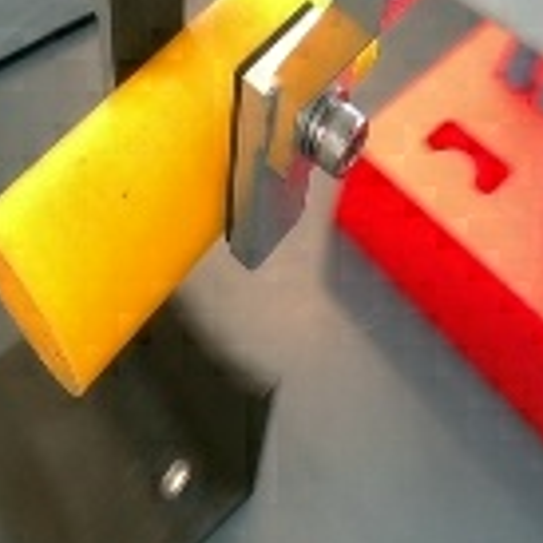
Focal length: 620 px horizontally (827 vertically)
Q1. Work out which of pixel (426, 422) and pixel (152, 255) is closer to the camera.
A1. pixel (152, 255)

Q2. Which is nearer to the camera, would you say: pixel (97, 164) or pixel (370, 85)?
A2. pixel (97, 164)

Q3. Pixel (319, 112) — depth?
A3. 12.4 cm

Q4. How much more distant from the viewpoint is pixel (430, 49) than pixel (271, 437)?
A4. 17.5 cm

Q5. Not the pixel distance, the real one: how far is pixel (97, 164) from pixel (430, 49)?
A5. 40.6 cm

